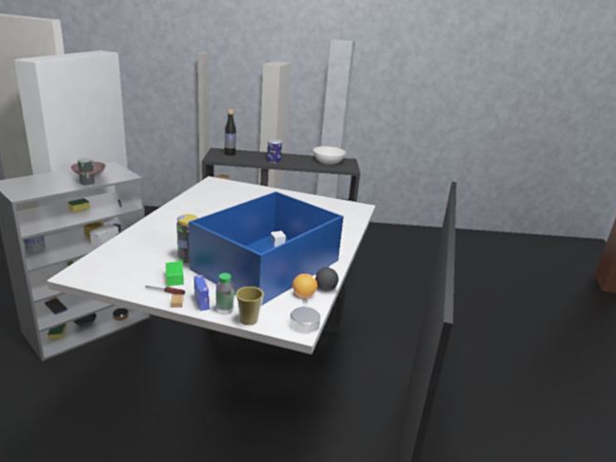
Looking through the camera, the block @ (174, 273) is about 1.5 m away.
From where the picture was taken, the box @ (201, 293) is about 1.3 m away.
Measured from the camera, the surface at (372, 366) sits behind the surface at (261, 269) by 1.3 m.
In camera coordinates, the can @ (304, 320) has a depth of 1.3 m.
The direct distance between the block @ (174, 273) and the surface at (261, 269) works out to 0.3 m.
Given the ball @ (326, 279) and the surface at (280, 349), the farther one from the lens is the surface at (280, 349).
